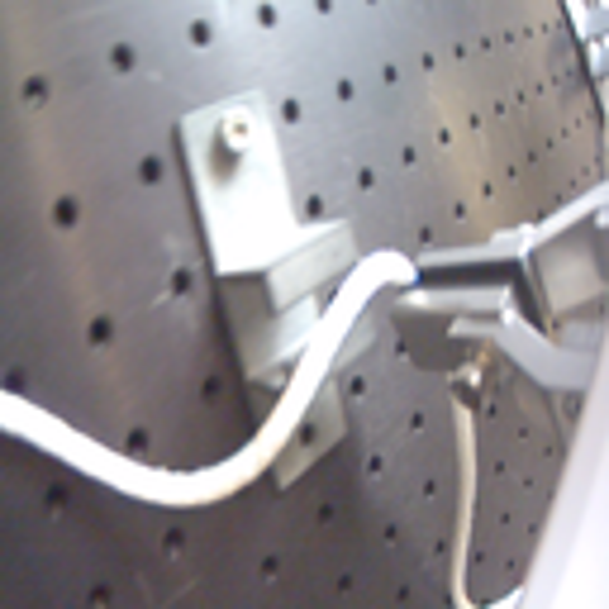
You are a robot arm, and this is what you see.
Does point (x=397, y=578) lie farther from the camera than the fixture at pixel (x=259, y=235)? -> yes
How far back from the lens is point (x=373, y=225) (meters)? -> 0.176 m
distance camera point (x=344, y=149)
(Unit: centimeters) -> 16.7 cm
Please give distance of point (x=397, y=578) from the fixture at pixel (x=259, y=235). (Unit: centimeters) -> 11.8 cm
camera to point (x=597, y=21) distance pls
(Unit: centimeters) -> 29.9 cm
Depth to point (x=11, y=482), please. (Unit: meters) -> 0.106 m
